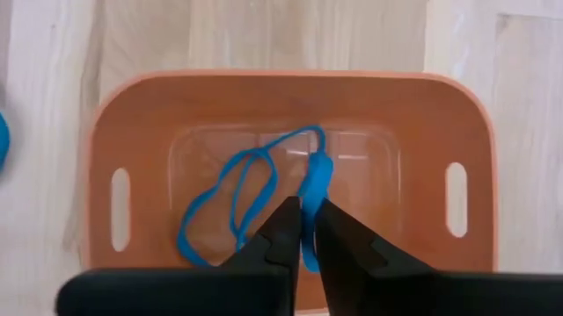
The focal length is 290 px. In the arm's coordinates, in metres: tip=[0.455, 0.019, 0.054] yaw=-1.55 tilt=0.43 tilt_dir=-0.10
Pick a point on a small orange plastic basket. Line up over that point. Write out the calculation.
Small orange plastic basket: at (403, 122)
Going straight down, the gripper lands at: (296, 197)
Offset right in the picture ≈ 0.054 m
Offset up in the picture ≈ 0.041 m
Picture right, in the arm's axes = (cos(yaw), sin(yaw)) = (cos(-1.55), sin(-1.55)) = (0.021, -1.000)
Picture up, in the arm's axes = (-sin(yaw), cos(yaw)) = (1.000, 0.021)
Move = offset right * picture right + offset up * picture up = 0.054 * (0.021, -1.000) + 0.041 * (1.000, 0.021) = (0.042, -0.053) m
New position = tip + move = (0.455, 0.019) + (0.042, -0.053) = (0.497, -0.034) m
Length of the move = sqrt(0.042^2 + (-0.053)^2) = 0.068 m
Lined up already (within 0.02 m)? 0.068 >= 0.02, so no
